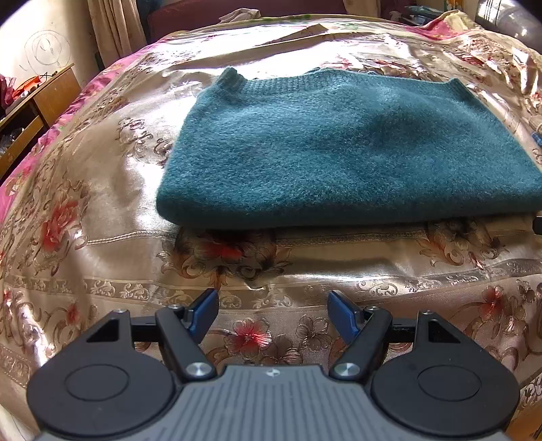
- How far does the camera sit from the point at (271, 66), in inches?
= 16.6
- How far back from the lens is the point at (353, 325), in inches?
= 3.9
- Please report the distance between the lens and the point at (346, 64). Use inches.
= 15.7
